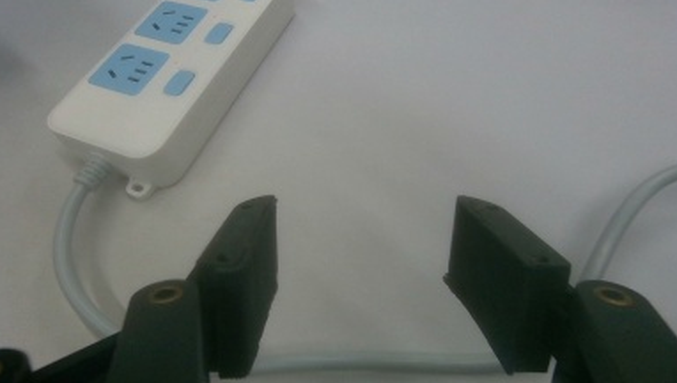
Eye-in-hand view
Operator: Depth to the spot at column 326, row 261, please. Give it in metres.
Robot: 0.183 m.
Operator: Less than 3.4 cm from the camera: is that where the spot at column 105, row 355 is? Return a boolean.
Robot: false
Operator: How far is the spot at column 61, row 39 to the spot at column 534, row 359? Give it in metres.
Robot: It comes to 0.337 m.
